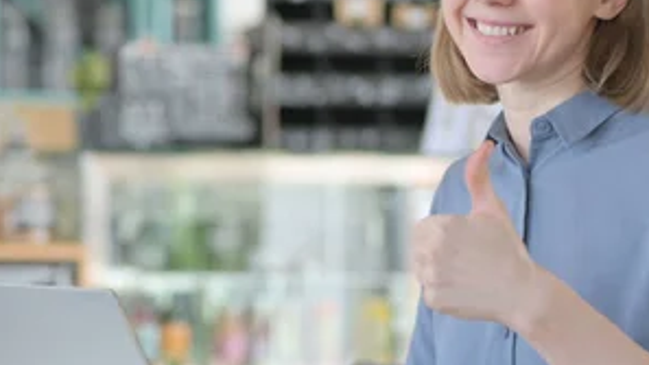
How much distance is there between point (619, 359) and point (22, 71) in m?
10.3

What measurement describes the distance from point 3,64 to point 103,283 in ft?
20.3

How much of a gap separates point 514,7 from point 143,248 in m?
3.98

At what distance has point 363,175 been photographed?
5845 mm

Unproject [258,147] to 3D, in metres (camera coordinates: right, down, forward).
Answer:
(-0.19, -0.10, 6.19)

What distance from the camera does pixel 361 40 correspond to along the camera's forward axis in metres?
6.35

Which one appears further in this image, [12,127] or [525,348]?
[12,127]

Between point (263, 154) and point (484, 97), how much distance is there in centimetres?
376

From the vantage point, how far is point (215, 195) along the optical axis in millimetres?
5787

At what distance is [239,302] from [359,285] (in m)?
0.34

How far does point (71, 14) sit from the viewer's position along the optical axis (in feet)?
39.1

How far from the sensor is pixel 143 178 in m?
5.73

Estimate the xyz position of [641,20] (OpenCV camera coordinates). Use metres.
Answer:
(0.28, -0.14, 1.90)

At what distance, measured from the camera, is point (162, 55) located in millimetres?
6266

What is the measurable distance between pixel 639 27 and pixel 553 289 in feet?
1.45

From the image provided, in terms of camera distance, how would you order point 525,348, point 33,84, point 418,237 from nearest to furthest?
1. point 418,237
2. point 525,348
3. point 33,84

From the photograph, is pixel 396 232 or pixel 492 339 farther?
pixel 396 232

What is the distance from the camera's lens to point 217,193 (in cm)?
579

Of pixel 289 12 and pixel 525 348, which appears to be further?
pixel 289 12

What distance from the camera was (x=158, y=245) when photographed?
5752mm

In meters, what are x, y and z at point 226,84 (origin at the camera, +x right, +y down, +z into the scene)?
(-0.29, -0.29, 6.27)

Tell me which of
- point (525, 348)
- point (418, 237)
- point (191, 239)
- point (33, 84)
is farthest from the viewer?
point (33, 84)

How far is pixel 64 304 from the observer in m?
1.54
